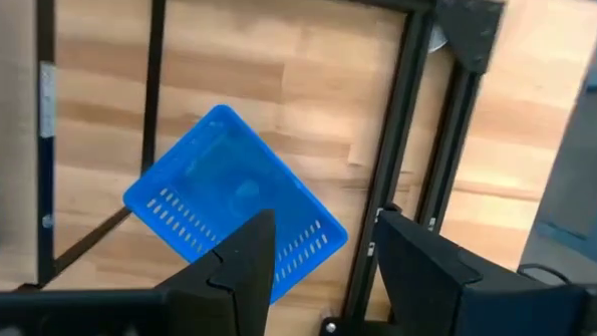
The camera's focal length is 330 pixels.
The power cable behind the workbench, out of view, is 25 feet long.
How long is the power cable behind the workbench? The power cable behind the workbench is 25 feet long.
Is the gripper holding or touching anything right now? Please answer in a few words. It doesn't appear to be holding anything.
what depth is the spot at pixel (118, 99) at About 29.3 centimetres
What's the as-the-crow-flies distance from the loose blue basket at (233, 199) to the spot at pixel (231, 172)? About 2.8 centimetres
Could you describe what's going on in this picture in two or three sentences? A blue plastic basket with slotted sides sits at an angle on a light wooden surface. Black metal bars run across the wood on either side of it, and dark gripper fingers reach in from the bottom of the view.
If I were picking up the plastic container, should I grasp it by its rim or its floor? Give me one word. Rim
